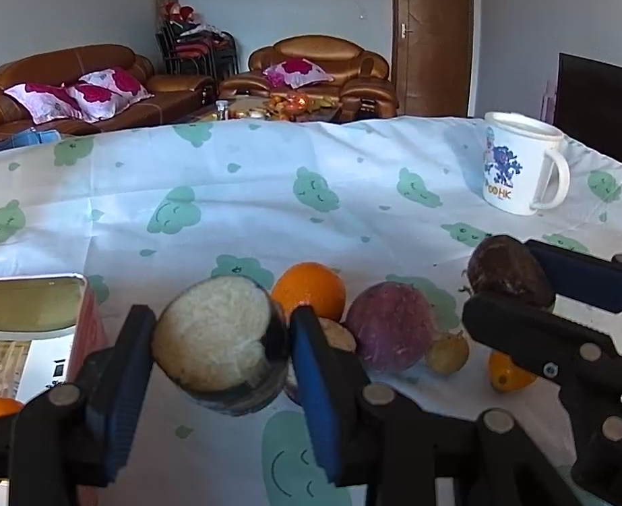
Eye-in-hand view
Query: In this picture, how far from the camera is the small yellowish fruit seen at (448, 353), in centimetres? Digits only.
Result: 21.8
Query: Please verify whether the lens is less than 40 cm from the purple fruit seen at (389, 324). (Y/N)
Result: Y
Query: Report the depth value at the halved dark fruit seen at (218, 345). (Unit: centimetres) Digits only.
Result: 10.1
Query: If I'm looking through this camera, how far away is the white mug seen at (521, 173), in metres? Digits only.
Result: 0.400
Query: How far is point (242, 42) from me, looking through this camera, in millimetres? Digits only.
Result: 3964
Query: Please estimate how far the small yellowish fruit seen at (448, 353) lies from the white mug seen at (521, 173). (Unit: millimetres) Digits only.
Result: 273
